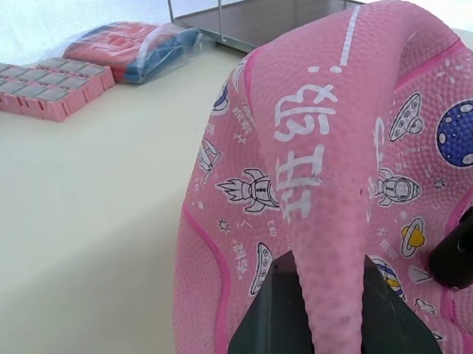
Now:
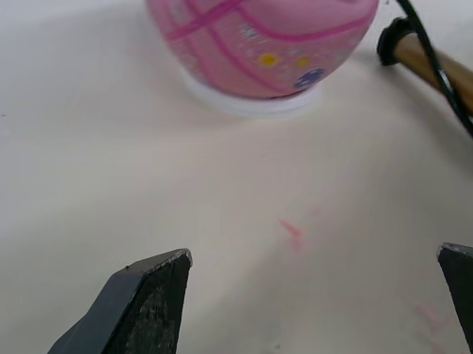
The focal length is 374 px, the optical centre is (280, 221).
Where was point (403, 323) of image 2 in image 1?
out of view
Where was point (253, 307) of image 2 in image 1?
out of view
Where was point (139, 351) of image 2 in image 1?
on the gripper
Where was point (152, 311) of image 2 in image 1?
on the gripper
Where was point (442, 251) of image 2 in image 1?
on the gripper
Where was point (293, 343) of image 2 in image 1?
out of view
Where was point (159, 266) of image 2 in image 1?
on the gripper
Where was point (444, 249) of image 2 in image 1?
on the gripper
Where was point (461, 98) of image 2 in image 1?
out of view
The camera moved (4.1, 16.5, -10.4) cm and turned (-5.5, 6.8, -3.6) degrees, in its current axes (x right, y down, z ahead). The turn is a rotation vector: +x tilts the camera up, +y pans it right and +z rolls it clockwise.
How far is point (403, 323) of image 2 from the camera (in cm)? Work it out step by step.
In image 1: out of view, so can't triangulate
Depth ≈ 18.2 cm
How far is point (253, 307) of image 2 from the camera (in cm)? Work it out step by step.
In image 1: out of view, so can't triangulate
Depth ≈ 17.4 cm
